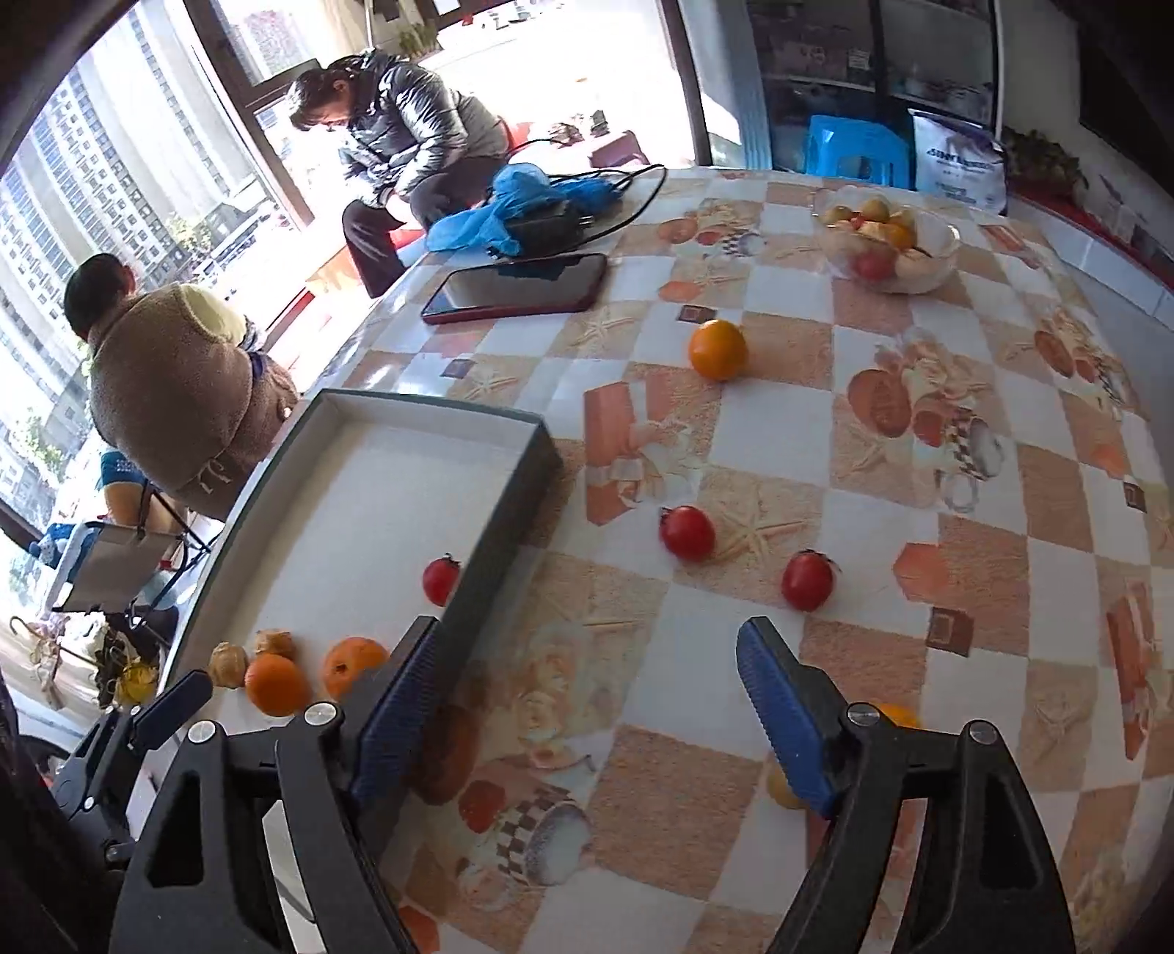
Of the orange at [719, 352] and the tomato at [687, 531], the narrower object in reality is the tomato.
If the robot picked up the tomato at [687, 531], it would carry it to the small red fruit at [442, 574] by moving it to the left in the frame.
From the camera's view, relative to the small red fruit at [442, 574], the orange at [719, 352] is on the right.
